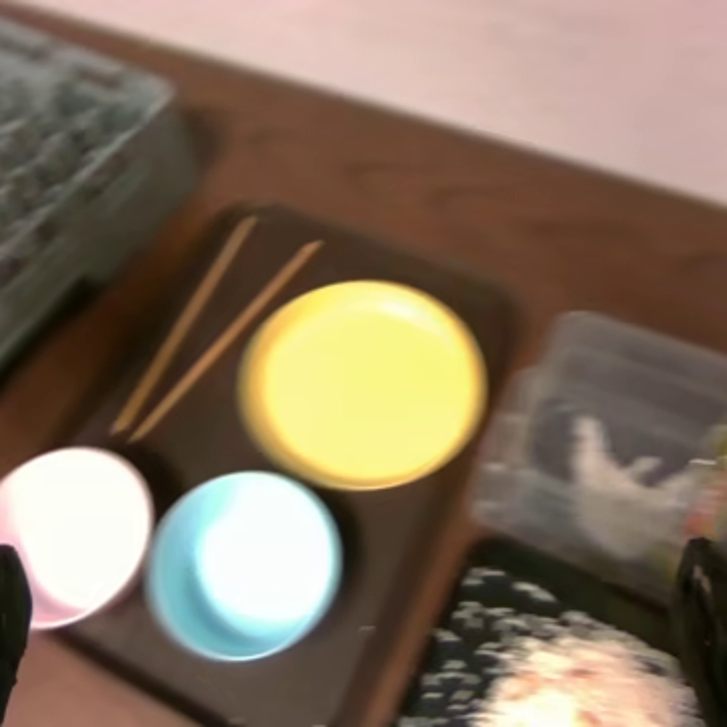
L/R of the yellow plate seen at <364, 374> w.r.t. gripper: Right
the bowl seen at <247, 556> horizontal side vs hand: Left
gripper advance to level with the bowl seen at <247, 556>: 0.30 metres
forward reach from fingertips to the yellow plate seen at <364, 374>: 0.41 metres
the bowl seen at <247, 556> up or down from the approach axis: Down
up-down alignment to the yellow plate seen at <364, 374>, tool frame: 0.16 metres down
